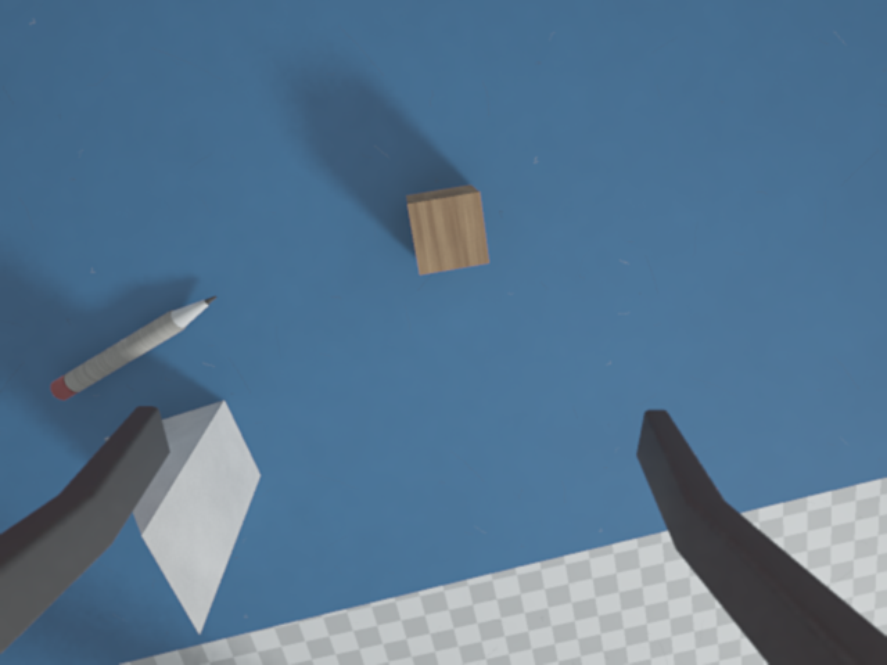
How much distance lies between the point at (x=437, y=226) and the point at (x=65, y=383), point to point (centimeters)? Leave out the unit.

19

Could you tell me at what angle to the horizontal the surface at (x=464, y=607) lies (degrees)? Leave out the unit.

0

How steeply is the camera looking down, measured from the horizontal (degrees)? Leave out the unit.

70

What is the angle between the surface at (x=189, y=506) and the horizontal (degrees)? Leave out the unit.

90

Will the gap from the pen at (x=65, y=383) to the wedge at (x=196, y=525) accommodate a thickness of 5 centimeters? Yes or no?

no

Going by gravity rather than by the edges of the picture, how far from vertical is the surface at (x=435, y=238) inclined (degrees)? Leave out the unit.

90

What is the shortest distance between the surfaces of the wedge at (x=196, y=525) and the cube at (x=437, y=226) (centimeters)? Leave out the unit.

12

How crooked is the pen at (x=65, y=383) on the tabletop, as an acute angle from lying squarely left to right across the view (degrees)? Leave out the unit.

30

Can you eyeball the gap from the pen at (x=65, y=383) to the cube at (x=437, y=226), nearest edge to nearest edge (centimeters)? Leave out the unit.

10

